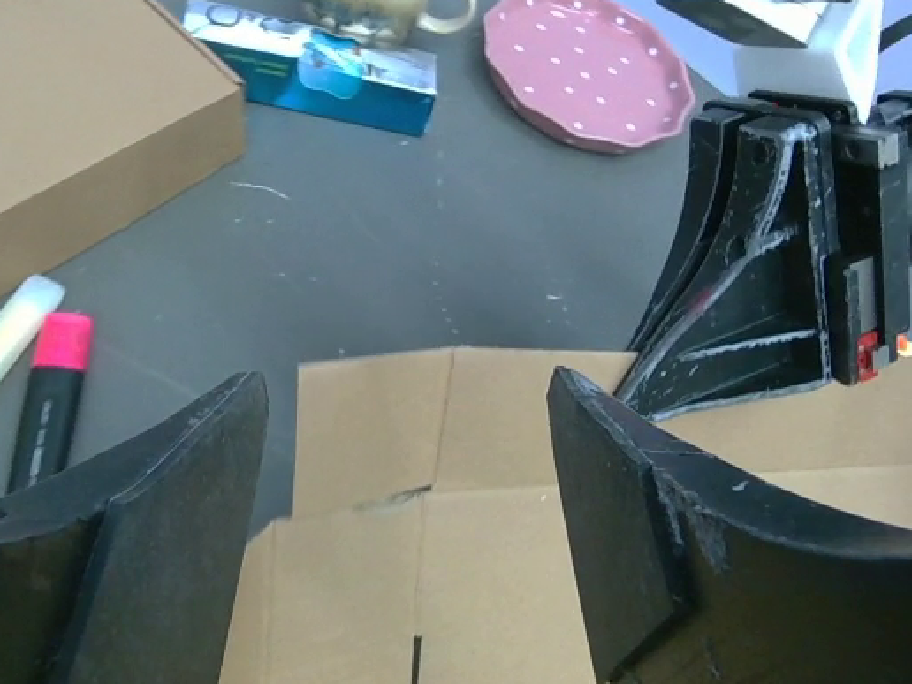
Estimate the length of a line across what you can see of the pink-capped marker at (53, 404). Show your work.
Actual size ≈ 2.7 cm
Edges: (25, 399), (78, 409)
Size in the image = √((78 − 25)² + (409 − 399)²) = 54 px
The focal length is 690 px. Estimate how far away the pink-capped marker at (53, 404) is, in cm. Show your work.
Depth = focal length × actual size / size in the image = 690 × 2.7 / 54 = 34.5 cm
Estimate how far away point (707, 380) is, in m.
0.260
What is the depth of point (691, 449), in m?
0.100
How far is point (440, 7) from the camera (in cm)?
58.3
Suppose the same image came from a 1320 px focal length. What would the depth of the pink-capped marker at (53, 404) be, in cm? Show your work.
Depth = focal length × actual size / size in the image = 1320 × 2.7 / 54 = 66.0 cm
